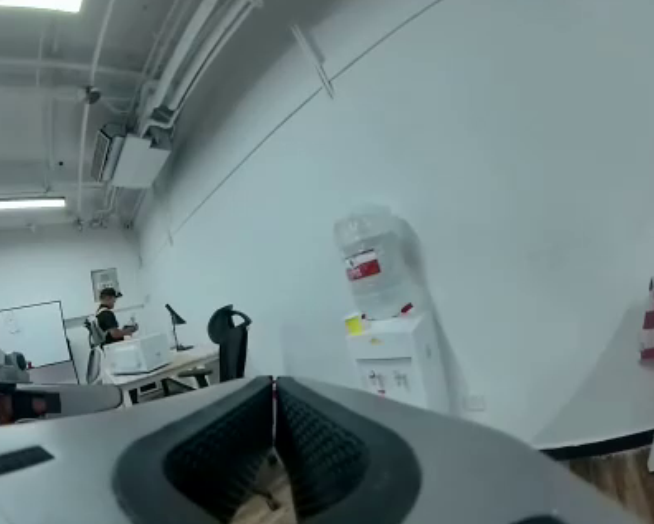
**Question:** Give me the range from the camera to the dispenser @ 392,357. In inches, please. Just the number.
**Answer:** 36.5

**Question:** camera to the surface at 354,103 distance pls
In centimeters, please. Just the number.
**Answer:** 118.4

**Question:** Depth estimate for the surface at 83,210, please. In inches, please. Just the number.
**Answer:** 107.5

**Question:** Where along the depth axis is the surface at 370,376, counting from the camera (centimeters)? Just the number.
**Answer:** 100.7

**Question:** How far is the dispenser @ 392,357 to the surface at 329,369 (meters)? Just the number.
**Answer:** 0.673

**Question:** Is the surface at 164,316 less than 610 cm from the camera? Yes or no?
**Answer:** Yes.

